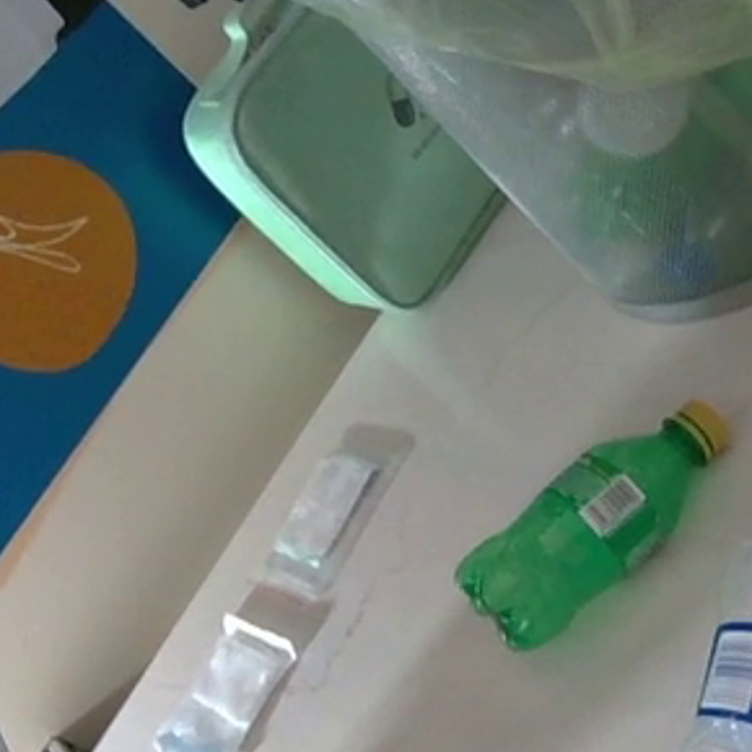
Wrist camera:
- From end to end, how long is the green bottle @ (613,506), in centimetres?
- Roughly 16.1 centimetres at its longest.
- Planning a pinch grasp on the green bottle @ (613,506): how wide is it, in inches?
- Somewhere near 2.4 inches.
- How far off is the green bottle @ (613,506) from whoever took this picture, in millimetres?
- 503 millimetres.
